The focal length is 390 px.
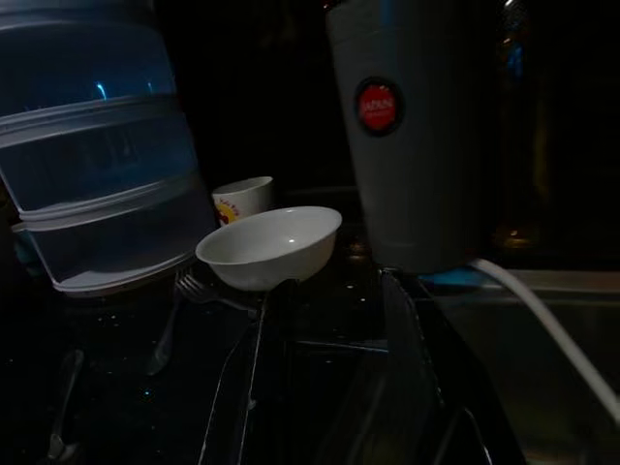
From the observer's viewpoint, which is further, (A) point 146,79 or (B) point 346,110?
(A) point 146,79

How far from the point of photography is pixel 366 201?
1.259 feet

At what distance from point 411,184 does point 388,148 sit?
0.120 feet

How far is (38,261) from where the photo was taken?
1.769ft

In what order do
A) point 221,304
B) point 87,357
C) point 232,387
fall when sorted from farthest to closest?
point 221,304 > point 87,357 > point 232,387

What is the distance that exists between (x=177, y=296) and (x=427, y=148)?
11.56 inches

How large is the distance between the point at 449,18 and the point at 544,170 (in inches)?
6.45

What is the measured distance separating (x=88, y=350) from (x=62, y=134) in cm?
23.9

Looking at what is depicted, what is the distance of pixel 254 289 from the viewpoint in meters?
0.383

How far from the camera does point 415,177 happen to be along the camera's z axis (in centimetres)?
33.7

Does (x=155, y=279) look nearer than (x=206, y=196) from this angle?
Yes

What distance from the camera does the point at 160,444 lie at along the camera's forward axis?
22.3cm

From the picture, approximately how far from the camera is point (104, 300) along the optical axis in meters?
0.459

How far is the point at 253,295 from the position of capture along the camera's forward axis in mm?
390

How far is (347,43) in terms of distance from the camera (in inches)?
12.94

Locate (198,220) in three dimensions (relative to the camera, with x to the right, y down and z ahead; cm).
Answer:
(-16.0, -0.8, 56.0)

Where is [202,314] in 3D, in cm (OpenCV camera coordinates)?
(-10.2, 8.4, 37.4)

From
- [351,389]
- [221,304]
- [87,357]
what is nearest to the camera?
[351,389]

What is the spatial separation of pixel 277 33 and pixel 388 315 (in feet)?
1.623

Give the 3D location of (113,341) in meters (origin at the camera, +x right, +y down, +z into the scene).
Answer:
(-0.179, 0.105, 0.356)

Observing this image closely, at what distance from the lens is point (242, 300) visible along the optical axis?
1.255 ft

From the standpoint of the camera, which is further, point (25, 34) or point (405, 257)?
point (25, 34)

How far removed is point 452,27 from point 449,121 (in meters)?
0.070
